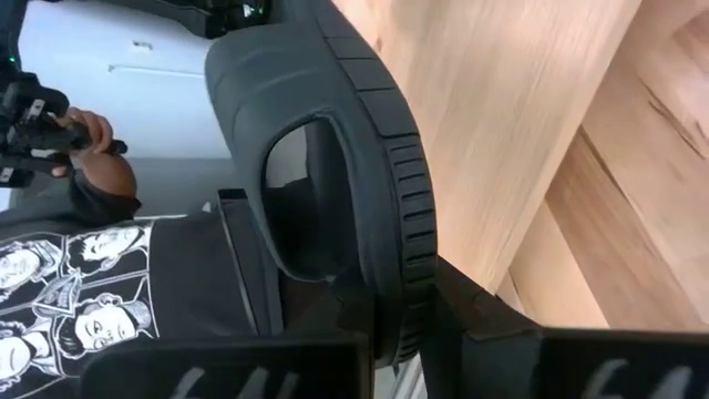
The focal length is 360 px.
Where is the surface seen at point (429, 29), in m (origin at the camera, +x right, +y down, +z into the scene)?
(0.051, -0.129, 0.270)

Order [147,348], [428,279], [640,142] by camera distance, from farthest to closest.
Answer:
[640,142], [428,279], [147,348]

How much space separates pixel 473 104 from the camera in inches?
9.19

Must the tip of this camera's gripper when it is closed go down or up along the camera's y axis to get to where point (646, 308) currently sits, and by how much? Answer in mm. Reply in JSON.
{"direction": "down", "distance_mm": 39}

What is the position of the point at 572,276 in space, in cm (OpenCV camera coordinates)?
(13.2, 4.7, 22.4)

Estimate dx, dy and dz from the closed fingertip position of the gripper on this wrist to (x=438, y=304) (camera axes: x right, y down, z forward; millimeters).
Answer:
(6, 3, -34)

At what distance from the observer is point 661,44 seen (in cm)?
18.1

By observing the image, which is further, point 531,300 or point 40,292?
point 40,292

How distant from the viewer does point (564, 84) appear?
180 millimetres

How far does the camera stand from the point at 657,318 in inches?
7.29

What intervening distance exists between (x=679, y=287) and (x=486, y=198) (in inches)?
4.05

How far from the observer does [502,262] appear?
0.718 feet

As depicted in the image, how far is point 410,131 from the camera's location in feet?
0.27

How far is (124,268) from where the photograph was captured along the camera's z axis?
0.64 metres

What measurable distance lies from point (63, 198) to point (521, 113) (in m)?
0.90

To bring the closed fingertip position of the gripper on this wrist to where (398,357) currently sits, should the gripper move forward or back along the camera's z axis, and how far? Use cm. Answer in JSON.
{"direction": "back", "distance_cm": 2.0}

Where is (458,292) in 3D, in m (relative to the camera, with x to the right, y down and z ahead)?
(0.020, 0.019, 0.075)

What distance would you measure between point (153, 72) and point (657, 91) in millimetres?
3616

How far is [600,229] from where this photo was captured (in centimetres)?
20.8

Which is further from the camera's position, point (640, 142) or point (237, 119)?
point (640, 142)

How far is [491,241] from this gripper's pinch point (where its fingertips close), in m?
0.13

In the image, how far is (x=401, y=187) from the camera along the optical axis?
80mm

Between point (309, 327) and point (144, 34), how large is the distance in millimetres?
3677

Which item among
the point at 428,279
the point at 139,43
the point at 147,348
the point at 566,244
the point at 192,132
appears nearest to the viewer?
the point at 147,348

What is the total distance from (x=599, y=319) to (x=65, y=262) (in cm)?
79.5

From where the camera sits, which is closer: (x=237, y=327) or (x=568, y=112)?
(x=568, y=112)

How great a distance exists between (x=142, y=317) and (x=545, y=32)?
69.7 cm
